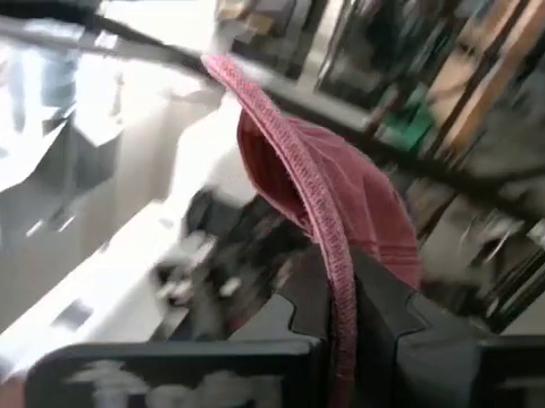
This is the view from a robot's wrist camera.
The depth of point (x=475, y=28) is 182.8 cm.
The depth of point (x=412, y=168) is 63.9 cm.
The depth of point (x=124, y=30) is 66.4 cm.
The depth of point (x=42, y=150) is 199.0 cm.
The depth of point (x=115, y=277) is 383.3 cm.
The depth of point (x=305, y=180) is 8.2 cm.
